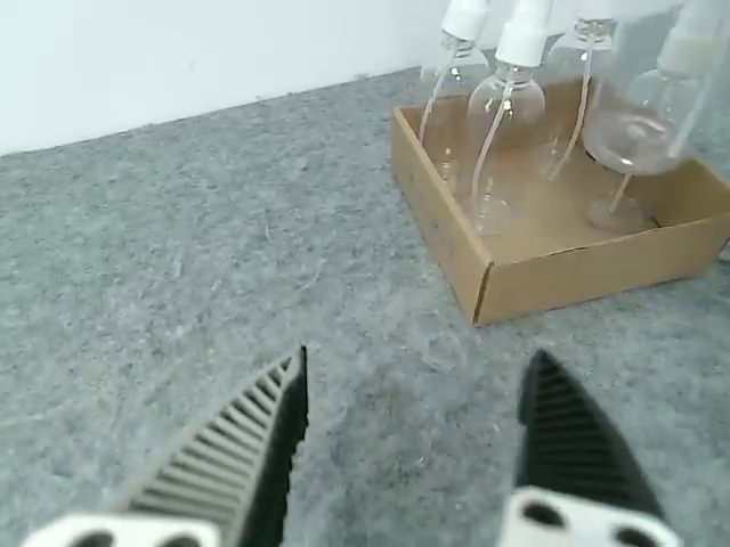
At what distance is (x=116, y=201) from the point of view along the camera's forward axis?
329 mm

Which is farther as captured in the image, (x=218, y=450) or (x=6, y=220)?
(x=6, y=220)

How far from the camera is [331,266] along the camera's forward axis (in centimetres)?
28.2

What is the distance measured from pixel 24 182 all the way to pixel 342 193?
0.730 feet

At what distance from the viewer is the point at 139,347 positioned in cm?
25.6

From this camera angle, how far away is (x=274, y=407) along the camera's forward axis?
0.335ft

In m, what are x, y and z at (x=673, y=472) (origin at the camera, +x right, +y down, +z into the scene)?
(0.125, 0.079, 0.209)

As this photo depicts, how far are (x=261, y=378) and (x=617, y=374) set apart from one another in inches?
7.38

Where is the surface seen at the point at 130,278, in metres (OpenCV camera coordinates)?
(-0.129, 0.000, 0.285)

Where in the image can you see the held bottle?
[639,114]

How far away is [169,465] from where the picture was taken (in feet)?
0.28

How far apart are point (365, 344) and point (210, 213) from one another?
0.14 m

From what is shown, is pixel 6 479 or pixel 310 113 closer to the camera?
pixel 6 479

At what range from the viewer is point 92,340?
261 millimetres

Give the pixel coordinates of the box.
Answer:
(548,268)

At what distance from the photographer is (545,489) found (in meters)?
0.08

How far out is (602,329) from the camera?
0.25 m

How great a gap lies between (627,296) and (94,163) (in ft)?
1.15

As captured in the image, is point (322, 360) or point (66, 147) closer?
point (322, 360)
